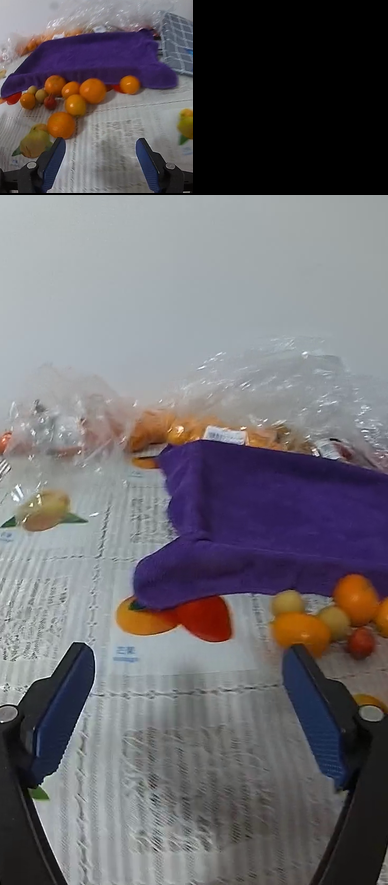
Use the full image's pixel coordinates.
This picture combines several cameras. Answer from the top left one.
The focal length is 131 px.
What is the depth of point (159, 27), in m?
0.332
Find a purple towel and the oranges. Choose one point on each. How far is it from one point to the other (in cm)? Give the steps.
Purple towel: pixel (93, 57), depth ~ 31.9 cm
Oranges: pixel (76, 97), depth ~ 19.3 cm
Offset across the image ~ 11.3 cm
Depth offset = 31.9 - 19.3 = 12.6 cm
Distance = sqrt(offset across the image**2 + depth offset**2) = sqrt(11.3**2 + 12.6**2) = 16.9 cm
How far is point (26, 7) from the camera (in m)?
0.384
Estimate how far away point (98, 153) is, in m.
0.161
